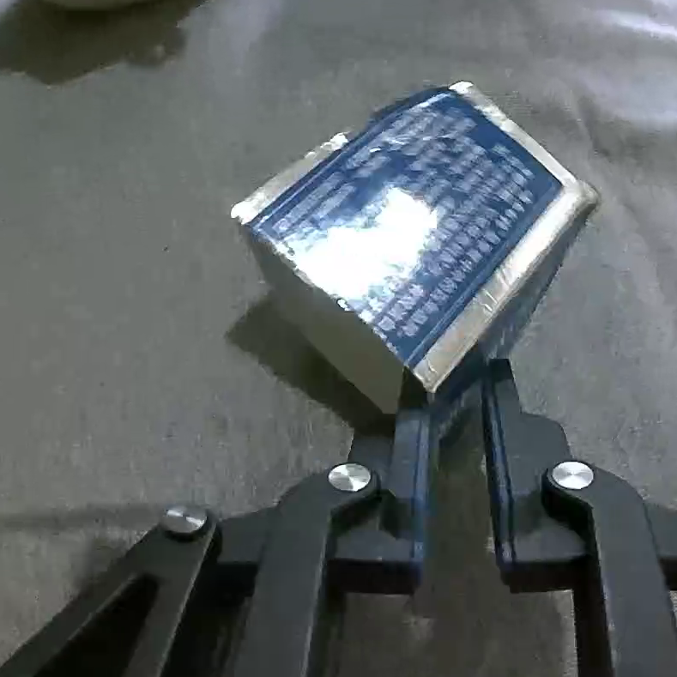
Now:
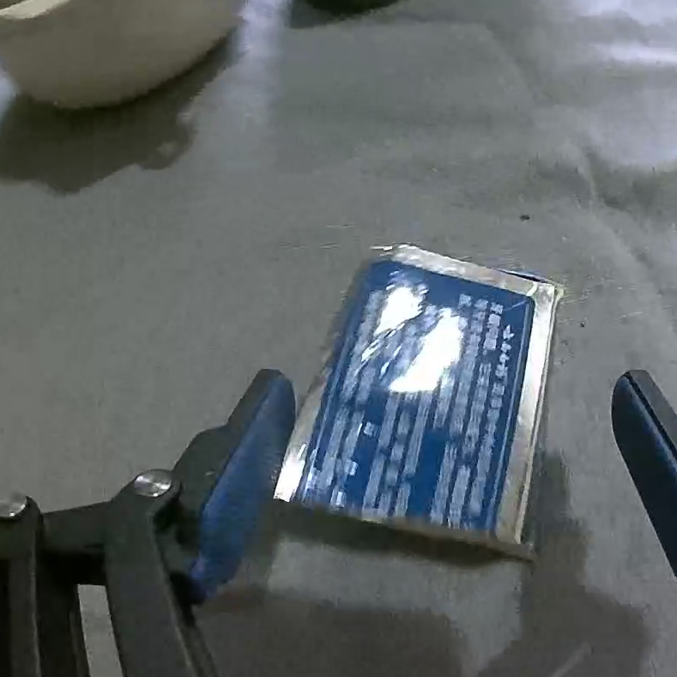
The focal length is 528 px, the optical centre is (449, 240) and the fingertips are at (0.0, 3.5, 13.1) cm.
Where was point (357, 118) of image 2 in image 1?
[355, 42]
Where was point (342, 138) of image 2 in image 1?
[338, 57]
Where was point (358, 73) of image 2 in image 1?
[360, 2]
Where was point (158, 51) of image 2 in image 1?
out of view
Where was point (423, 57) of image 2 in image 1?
out of view
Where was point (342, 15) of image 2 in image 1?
out of view
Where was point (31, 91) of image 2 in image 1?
out of view
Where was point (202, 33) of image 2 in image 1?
out of view
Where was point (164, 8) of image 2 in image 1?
out of view
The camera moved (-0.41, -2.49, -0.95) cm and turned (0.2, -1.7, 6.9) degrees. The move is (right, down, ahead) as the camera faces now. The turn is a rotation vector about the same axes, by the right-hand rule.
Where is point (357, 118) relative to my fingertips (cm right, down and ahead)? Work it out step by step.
Same point in image 1: (355, 42)
Lens distortion: too large to triangulate
Estimated depth: about 21.5 cm
Right of the camera: about -3.9 cm
Down from the camera: about -5.1 cm
Offset = (right, down, depth) - fingertips = (-3.9, -5.1, 21.5) - (0.0, 3.5, 13.1) = (-3.9, -8.6, 8.4) cm
Would closing now pinch that exact spot? no
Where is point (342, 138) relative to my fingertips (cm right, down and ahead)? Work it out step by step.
Same point in image 1: (338, 57)
Lens distortion: too large to triangulate
Estimated depth: about 21.0 cm
Right of the camera: about -4.4 cm
Down from the camera: about -4.2 cm
Offset = (right, down, depth) - fingertips = (-4.4, -4.2, 21.0) - (0.0, 3.5, 13.1) = (-4.4, -7.7, 7.9) cm
Would closing now pinch that exact spot? no
